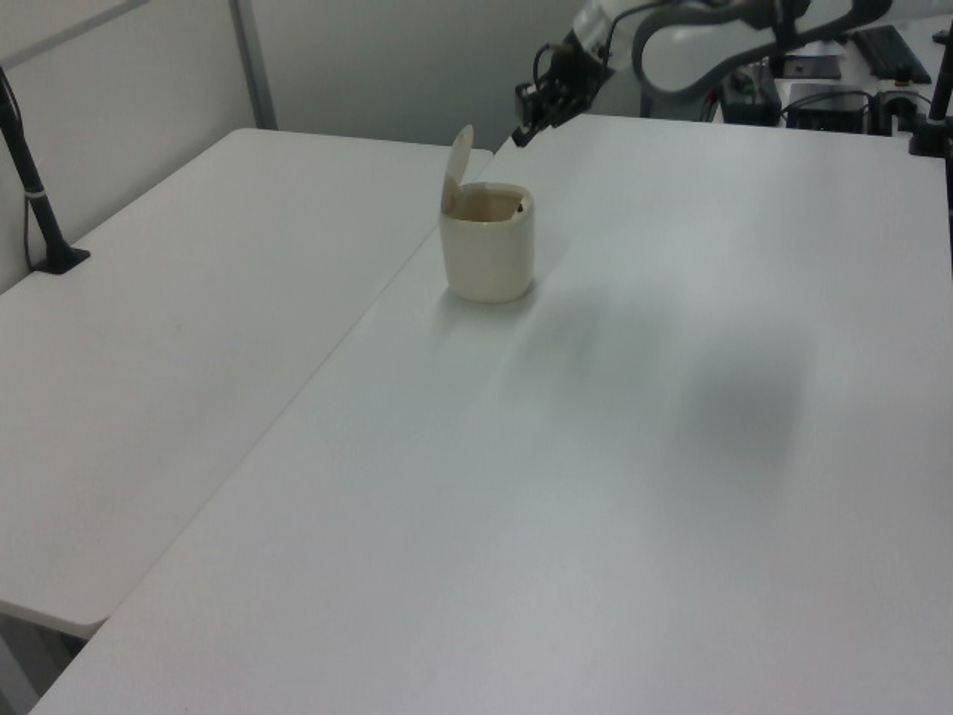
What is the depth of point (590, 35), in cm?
105.7
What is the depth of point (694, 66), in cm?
93.0
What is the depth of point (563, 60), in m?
1.098
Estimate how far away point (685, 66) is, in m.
0.932
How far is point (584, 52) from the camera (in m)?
1.079
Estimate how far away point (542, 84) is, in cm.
112.4
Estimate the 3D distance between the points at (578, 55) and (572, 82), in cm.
3.4
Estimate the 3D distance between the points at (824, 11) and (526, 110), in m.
0.384
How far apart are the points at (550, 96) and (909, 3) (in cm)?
42.0
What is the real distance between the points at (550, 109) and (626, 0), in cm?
17.6
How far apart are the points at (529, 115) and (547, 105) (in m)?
0.026
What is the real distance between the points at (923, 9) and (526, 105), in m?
0.449
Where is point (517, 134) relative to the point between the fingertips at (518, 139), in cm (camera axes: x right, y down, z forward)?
-0.3, -0.2, -1.6
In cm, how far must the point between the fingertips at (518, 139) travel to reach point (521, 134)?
2.3
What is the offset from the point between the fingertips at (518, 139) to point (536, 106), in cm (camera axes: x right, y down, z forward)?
2.0, -2.9, -5.4
